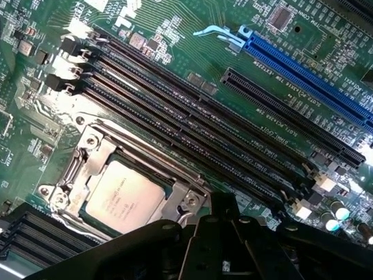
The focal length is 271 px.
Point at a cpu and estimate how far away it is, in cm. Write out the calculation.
Location: (125, 197)
Opposite edges: (97, 183), (150, 217)
Size in pixels = sqrt((150 - 97)**2 + (217 - 183)**2) = 63 px
Actual size ~ 3.7 cm
Distance from the camera = focal length * actual size / size in pixels = 271 * 3.7 / 63 = 15.9 cm
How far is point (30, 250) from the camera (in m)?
0.182
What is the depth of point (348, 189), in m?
0.161
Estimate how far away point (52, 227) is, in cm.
17.7
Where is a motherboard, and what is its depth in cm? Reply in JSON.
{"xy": [187, 40], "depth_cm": 14.4}
